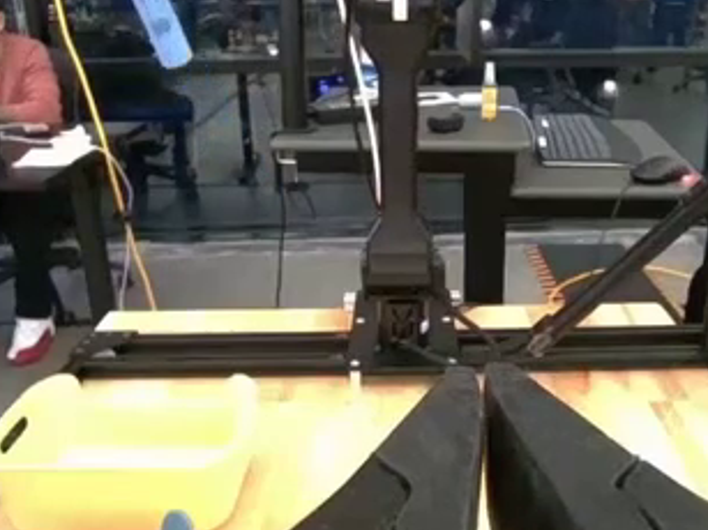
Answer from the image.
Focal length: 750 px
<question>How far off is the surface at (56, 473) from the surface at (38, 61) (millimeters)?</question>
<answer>2121</answer>
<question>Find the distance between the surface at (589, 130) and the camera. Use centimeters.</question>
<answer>159.3</answer>
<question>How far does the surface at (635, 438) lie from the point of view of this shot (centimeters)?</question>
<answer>70.7</answer>
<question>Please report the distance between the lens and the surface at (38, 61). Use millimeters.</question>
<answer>2414</answer>
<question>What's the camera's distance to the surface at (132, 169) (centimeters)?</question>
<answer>357.2</answer>
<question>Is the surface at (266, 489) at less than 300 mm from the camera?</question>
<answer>no</answer>
